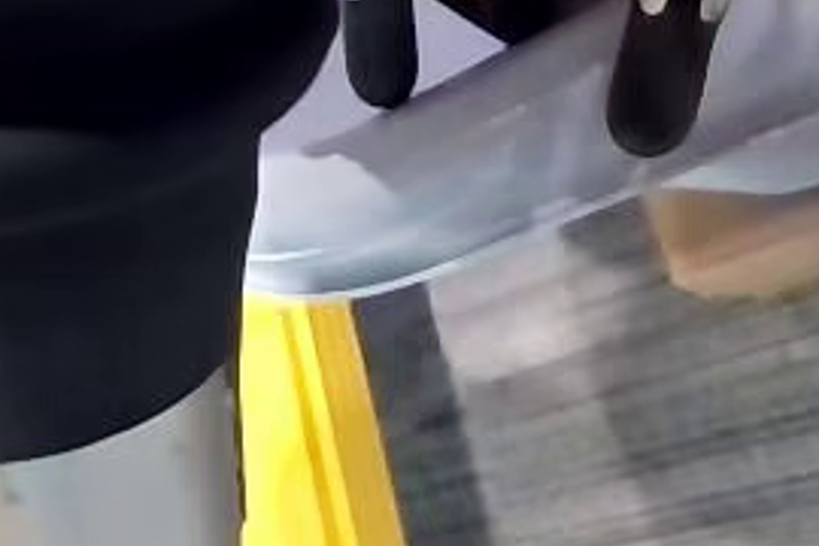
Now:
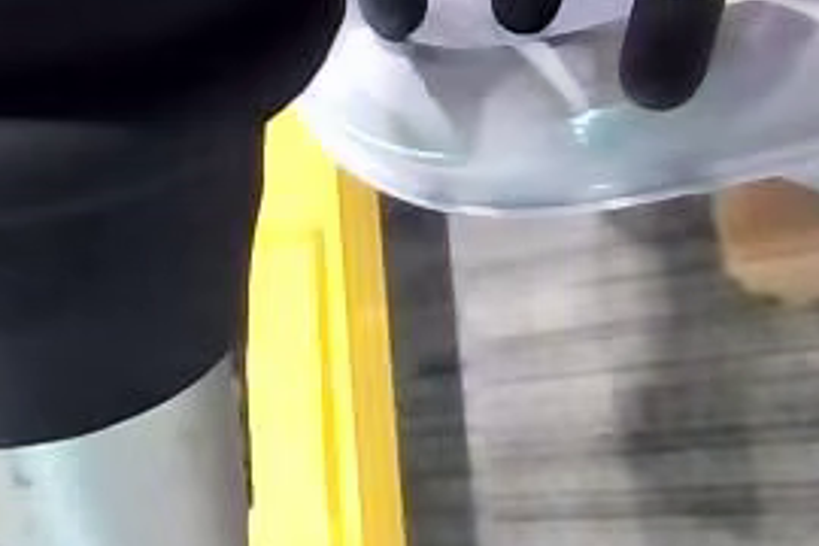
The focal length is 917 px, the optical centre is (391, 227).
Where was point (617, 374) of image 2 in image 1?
[610, 397]
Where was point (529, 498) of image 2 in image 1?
[547, 536]
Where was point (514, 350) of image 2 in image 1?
[508, 390]
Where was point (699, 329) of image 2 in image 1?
[679, 339]
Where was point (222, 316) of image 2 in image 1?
on the gripper
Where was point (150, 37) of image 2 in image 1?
on the gripper
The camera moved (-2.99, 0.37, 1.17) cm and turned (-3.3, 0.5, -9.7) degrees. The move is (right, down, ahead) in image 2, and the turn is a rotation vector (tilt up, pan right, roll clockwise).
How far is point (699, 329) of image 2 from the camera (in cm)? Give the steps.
In image 1: (679, 339)
Lens distortion: small
With the camera's turn undone = (679, 339) rotated by (3.3, -0.5, 9.7) degrees = (650, 331)
Shift in x = 650 - 699 = -49 px
Pixels from centre = 650 - 391 = 259 px
Depth = (focal length * move right - pixels from centre * move ahead) / shift = (917 * (-2.99) - 259 * 1.17) / (-49) = (-2741.83 - 303.03) / (-49) = -3044.86 / (-49) = 62.1 cm
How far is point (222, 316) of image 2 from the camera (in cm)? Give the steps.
In image 1: it moves with the camera, so can't triangulate
Depth: about 6.6 cm
